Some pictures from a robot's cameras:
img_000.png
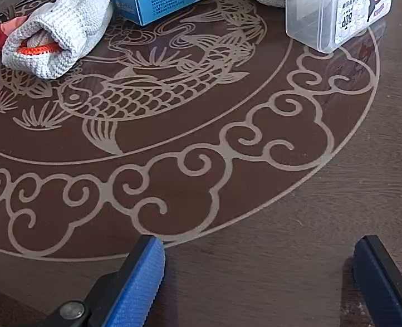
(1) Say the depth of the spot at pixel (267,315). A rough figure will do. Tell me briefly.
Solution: Around 11 centimetres.
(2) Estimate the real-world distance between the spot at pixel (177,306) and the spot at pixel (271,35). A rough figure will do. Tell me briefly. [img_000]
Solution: Best guess: 17 centimetres.
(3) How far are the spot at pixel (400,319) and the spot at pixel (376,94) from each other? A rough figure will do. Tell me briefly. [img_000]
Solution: Around 13 centimetres, point to point.
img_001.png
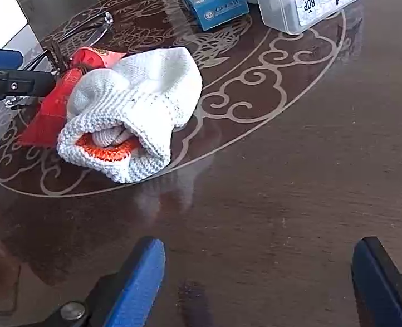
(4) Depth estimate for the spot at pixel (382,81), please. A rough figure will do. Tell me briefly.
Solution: Approximately 17 centimetres.
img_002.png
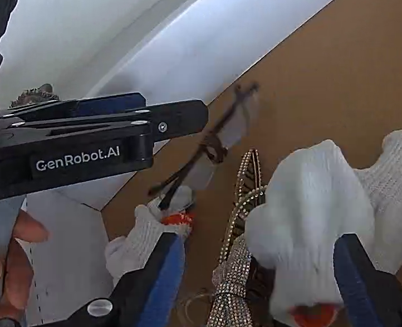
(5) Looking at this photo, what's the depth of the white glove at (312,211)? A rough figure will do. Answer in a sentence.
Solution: I'd estimate 15 centimetres.
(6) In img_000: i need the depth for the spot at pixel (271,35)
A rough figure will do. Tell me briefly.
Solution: Approximately 21 centimetres.
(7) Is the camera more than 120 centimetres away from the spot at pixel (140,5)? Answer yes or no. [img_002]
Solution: Yes.
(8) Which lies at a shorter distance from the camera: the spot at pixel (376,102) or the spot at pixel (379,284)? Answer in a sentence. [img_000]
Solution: I'd say the spot at pixel (379,284).
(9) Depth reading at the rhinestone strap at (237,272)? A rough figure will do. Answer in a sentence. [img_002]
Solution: Its depth is about 19 centimetres.
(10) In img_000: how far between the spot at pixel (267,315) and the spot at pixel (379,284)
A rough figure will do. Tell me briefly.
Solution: Close to 4 centimetres.
